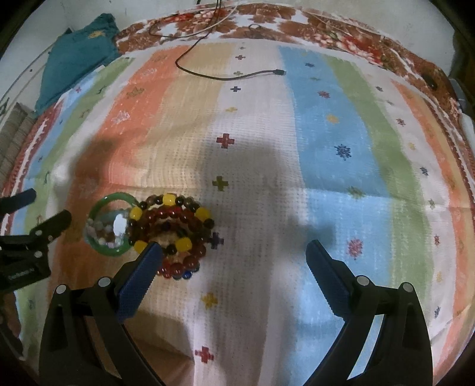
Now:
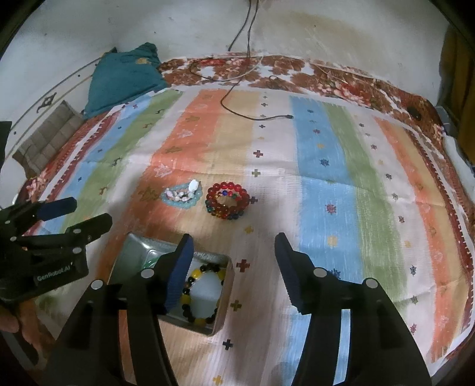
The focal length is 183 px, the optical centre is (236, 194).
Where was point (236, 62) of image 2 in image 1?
[207, 14]
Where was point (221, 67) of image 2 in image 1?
[186, 22]
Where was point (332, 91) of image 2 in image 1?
[335, 43]
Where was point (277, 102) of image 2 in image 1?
[260, 53]
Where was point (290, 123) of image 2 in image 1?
[281, 81]
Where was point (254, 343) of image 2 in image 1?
out of view
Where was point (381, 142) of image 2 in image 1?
[406, 116]
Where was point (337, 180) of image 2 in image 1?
[365, 187]
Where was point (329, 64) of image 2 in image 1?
[326, 14]
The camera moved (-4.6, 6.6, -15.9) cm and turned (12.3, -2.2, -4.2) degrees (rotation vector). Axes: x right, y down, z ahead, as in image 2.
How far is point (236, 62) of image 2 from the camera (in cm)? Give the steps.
Match in image 1: (207, 14)
Lens distortion: too large to triangulate
Depth ≈ 71.6 cm
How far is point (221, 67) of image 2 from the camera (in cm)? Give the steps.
Match in image 1: (186, 22)
Lens distortion: too large to triangulate
Depth ≈ 69.2 cm
